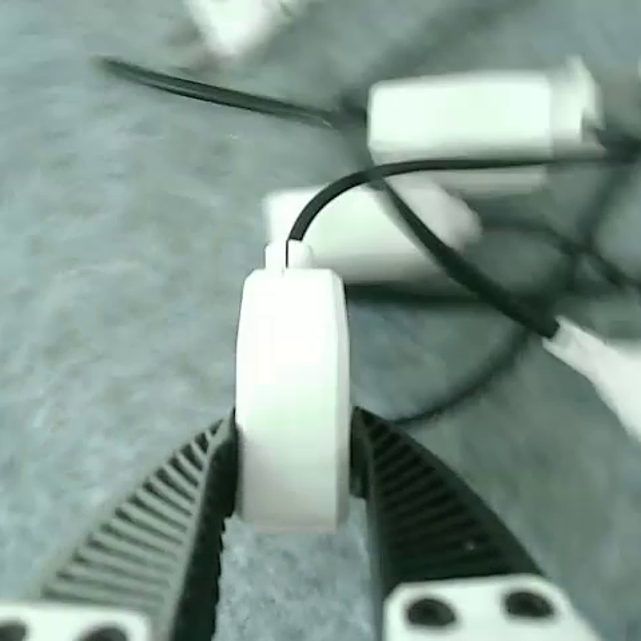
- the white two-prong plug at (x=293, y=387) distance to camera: 12 cm.
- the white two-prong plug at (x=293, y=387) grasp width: 2 cm.
